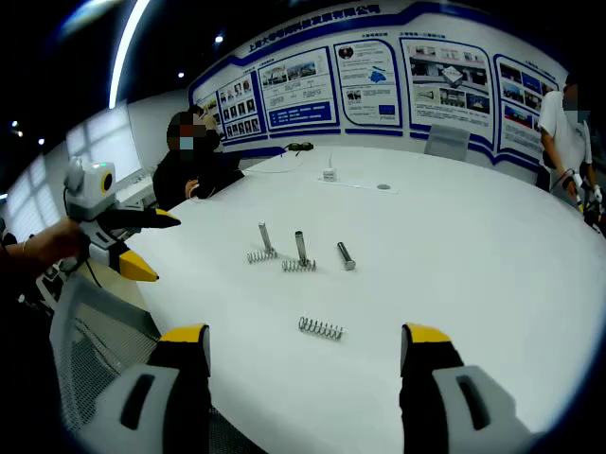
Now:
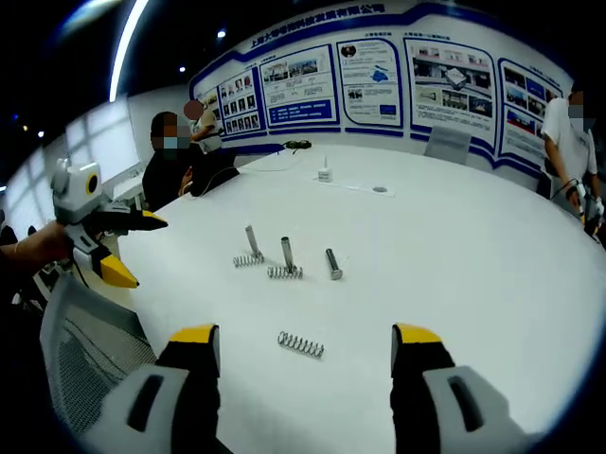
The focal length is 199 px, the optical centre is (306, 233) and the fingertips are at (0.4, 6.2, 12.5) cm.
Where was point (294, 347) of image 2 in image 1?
[314, 331]
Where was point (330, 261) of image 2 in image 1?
[343, 253]
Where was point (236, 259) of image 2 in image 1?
[249, 255]
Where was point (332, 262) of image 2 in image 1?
[345, 254]
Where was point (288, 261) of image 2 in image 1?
[301, 255]
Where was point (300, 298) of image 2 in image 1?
[315, 288]
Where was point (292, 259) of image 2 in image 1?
[305, 253]
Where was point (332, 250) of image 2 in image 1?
[343, 243]
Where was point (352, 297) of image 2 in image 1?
[365, 287]
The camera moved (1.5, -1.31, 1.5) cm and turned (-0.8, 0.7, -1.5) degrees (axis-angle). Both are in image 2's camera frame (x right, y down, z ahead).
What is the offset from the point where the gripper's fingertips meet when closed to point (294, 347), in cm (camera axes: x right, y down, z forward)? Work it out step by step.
Match in image 1: (314, 331)
Lens distortion: too large to triangulate
Depth ≈ 19.1 cm
Right of the camera ≈ -1.4 cm
Down from the camera ≈ 12.4 cm
From the fingertips = (right, down, depth) − fingertips = (-1.4, 12.4, 19.1) − (0.4, 6.2, 12.5) = (-1.8, 6.2, 6.6) cm
Would the fingertips close on that exact spot? no
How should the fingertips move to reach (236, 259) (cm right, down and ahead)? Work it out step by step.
Match in image 1: (249, 255)
Lens distortion: too large to triangulate
Depth ≈ 32.6 cm
Right of the camera ≈ -12.1 cm
Down from the camera ≈ 4.5 cm
From the fingertips = (right, down, depth) − fingertips = (-12.1, 4.5, 32.6) − (0.4, 6.2, 12.5) = (-12.5, -1.7, 20.1) cm
Would the fingertips close on that exact spot? no
